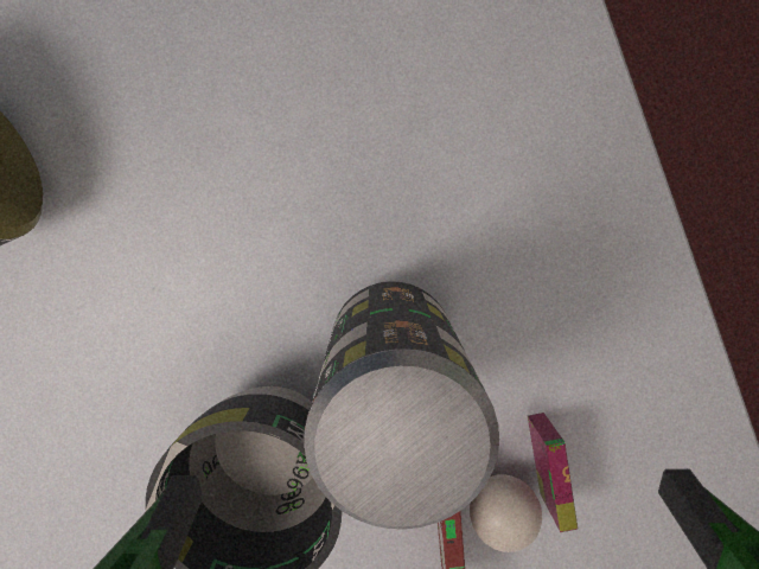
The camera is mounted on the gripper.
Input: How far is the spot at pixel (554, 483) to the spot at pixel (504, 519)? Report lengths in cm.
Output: 3.3
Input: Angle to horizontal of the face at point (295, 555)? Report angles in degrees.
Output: 87
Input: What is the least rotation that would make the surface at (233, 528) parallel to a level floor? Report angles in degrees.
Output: 81
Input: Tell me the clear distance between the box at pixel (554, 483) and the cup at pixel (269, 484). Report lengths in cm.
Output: 10.6
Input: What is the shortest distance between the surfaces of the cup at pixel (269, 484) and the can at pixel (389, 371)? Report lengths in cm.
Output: 1.5
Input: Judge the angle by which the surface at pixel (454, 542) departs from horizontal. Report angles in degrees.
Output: 0
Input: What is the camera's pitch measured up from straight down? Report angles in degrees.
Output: 12
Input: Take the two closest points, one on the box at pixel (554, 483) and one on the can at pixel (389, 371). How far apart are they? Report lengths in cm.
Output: 5.9
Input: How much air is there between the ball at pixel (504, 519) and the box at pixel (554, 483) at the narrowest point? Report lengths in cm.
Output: 0.5
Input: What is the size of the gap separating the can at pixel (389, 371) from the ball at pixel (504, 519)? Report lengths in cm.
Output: 6.3
